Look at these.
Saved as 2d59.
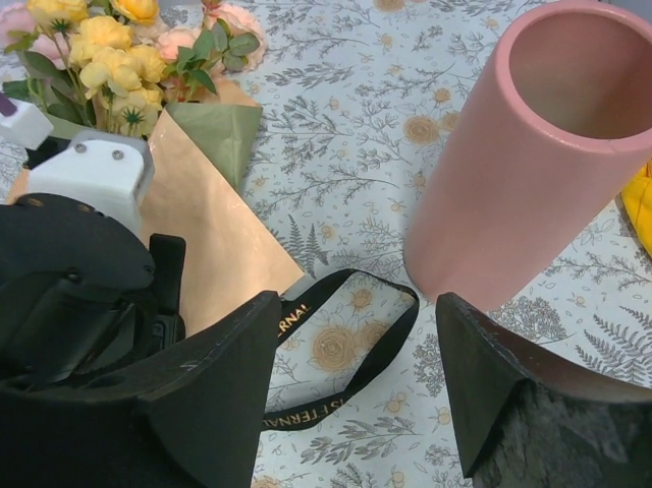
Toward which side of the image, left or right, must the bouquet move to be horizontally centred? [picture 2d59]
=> right
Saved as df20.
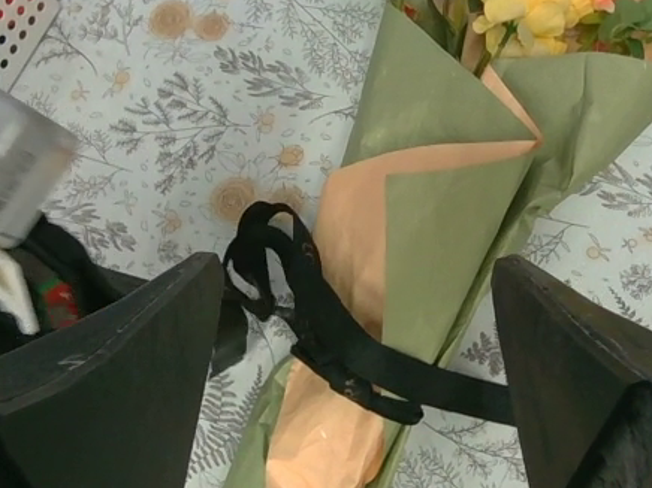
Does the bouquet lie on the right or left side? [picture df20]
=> right
